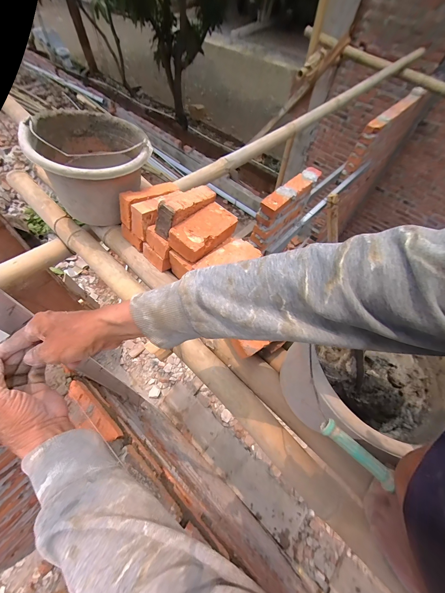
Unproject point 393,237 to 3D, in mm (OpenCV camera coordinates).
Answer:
(141, -49, 196)

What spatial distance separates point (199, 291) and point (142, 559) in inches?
9.44

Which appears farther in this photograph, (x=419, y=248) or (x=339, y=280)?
(x=339, y=280)

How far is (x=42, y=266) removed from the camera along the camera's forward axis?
0.683 m

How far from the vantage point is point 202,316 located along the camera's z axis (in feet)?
0.795

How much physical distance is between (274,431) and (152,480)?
0.231m

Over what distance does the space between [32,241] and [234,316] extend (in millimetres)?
1860

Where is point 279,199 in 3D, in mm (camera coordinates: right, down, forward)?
(261, -441, 1078)

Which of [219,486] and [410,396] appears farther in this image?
[219,486]

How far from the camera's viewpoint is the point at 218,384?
479mm

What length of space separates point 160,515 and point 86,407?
0.280 m

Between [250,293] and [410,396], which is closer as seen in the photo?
[250,293]

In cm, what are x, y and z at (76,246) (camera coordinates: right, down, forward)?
(-39.4, -13.5, 64.0)

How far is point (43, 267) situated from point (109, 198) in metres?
0.312

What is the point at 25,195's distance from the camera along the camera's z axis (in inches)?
28.57

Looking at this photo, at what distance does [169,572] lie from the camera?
0.197 m

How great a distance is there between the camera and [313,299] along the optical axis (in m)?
0.209

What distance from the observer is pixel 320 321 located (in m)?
0.224

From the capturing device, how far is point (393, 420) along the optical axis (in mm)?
370

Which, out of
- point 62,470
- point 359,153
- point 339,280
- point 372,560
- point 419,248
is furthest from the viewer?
point 359,153

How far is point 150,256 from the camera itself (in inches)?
23.71

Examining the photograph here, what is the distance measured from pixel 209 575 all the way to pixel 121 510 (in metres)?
0.098

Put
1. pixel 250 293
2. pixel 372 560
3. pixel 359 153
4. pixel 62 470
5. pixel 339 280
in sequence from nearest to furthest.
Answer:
pixel 339 280, pixel 250 293, pixel 62 470, pixel 372 560, pixel 359 153
